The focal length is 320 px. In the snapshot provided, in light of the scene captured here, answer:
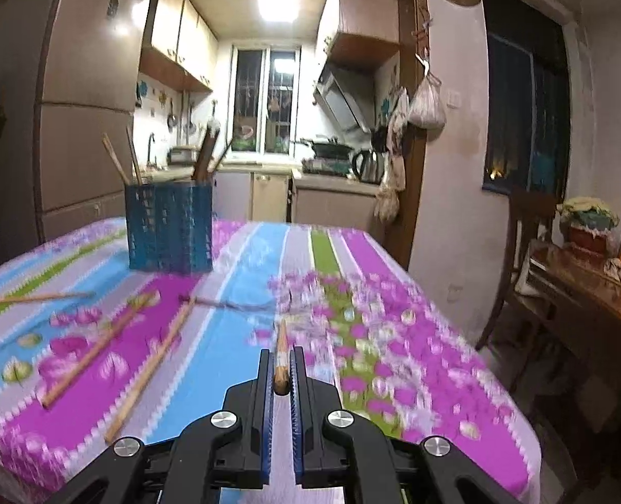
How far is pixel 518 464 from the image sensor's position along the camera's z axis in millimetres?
155

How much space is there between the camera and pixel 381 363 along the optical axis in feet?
0.928

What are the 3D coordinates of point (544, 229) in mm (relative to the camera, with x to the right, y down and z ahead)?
(1387, -159, 1493)

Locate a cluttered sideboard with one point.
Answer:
(600,293)

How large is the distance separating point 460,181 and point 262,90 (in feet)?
9.009

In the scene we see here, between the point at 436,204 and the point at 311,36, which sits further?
the point at 311,36

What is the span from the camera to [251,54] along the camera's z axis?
313.9cm

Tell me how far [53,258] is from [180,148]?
2.795m

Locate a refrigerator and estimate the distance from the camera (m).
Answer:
(75, 93), 0.736 m

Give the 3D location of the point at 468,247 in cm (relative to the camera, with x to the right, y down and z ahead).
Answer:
(83.3, -3.7, 152.4)

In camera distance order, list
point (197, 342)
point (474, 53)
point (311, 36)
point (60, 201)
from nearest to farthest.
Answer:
point (197, 342) → point (60, 201) → point (474, 53) → point (311, 36)

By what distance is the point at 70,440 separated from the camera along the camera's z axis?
0.461ft

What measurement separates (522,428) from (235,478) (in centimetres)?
25.7

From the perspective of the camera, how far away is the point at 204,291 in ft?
1.329

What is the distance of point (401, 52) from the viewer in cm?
144.1

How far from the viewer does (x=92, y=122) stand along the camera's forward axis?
869 mm

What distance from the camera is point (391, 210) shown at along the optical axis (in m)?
1.516

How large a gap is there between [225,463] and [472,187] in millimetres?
1659

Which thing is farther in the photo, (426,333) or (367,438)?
(426,333)
